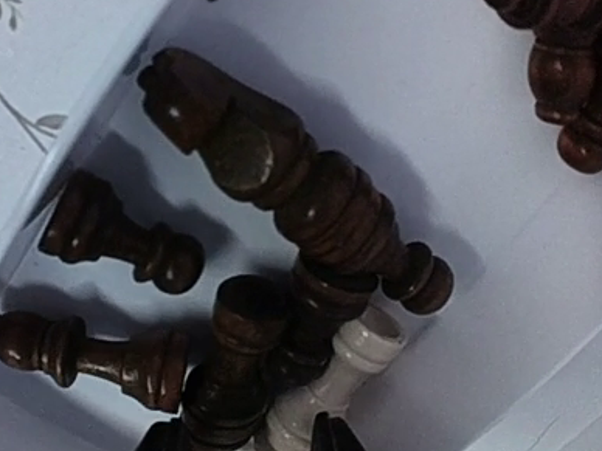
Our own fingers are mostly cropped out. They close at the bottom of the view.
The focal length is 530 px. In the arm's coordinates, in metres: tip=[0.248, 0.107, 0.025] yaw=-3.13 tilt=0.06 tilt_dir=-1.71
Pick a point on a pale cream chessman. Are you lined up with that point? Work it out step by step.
Pale cream chessman: pixel (370, 341)
Spot straight below the gripper: (246, 432)
Offset right in the picture ≈ 0.022 m
Offset up in the picture ≈ 0.023 m
Picture right, in the arm's axes = (cos(yaw), sin(yaw)) = (cos(-3.13), sin(-3.13)) = (-1.000, -0.012)
Picture up, in the arm's axes = (-sin(yaw), cos(yaw)) = (0.012, -1.000)
Move = offset right × picture right + offset up × picture up = 0.022 × (-1.000, -0.012) + 0.023 × (0.012, -1.000) = (-0.022, -0.023) m
Goal = tip + move = (0.248, 0.107) + (-0.022, -0.023) = (0.226, 0.084) m
Distance to move = √((-0.022)² + (-0.023)²) = 0.032 m
Lined up (within 0.02 m)? 0.032 ≥ 0.02, so no
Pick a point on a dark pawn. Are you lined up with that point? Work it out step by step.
Dark pawn: pixel (87, 228)
Spot straight below the gripper: (246, 432)
Offset right in the picture ≈ -0.027 m
Offset up in the picture ≈ 0.041 m
Picture right, in the arm's axes = (cos(yaw), sin(yaw)) = (cos(-3.13), sin(-3.13)) = (-1.000, -0.012)
Picture up, in the arm's axes = (-sin(yaw), cos(yaw)) = (0.012, -1.000)
Move = offset right × picture right + offset up × picture up = -0.027 × (-1.000, -0.012) + 0.041 × (0.012, -1.000) = (0.027, -0.041) m
Goal = tip + move = (0.248, 0.107) + (0.027, -0.041) = (0.275, 0.066) m
Distance to move = √(0.027² + (-0.041)²) = 0.049 m
Lined up (within 0.02 m)? 0.049 ≥ 0.02, so no
